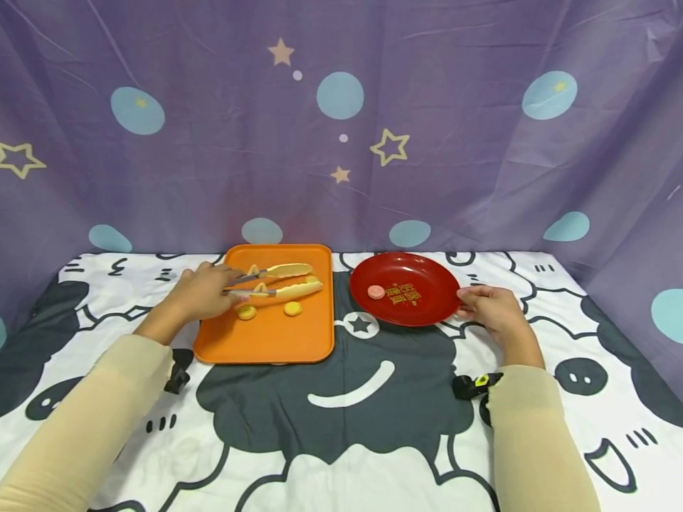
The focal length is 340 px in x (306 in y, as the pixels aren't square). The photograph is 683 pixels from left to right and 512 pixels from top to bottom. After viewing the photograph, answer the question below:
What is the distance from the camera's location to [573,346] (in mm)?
559

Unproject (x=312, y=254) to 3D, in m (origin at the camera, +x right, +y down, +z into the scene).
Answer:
(-0.061, -0.003, 0.710)

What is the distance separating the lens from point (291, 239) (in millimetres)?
718

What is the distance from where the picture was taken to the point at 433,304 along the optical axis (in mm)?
611

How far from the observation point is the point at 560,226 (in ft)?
2.237

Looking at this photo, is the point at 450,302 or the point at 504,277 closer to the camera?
the point at 450,302

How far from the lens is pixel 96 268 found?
25.99 inches

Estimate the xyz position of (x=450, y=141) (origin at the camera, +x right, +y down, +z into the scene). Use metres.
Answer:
(0.177, -0.209, 0.562)

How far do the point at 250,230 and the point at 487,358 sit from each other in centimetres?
50.2

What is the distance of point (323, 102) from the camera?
0.520 m

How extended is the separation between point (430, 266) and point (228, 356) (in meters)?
0.394

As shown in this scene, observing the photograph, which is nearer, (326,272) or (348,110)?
(348,110)

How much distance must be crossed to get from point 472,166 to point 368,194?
0.190 meters

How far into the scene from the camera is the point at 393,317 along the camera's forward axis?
1.957 ft

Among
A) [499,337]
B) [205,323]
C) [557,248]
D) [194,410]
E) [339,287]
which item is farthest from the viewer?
[557,248]

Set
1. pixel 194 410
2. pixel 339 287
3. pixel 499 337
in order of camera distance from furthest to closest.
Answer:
pixel 339 287
pixel 499 337
pixel 194 410

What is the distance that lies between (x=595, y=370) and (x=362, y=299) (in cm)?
36.8

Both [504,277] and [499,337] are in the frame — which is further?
[504,277]

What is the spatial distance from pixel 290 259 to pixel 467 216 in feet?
1.194

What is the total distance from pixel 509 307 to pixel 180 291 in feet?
1.581

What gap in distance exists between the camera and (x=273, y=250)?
0.706 meters

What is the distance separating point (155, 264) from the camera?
2.229 ft

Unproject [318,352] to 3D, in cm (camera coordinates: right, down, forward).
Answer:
(-3.5, 16.6, 52.4)
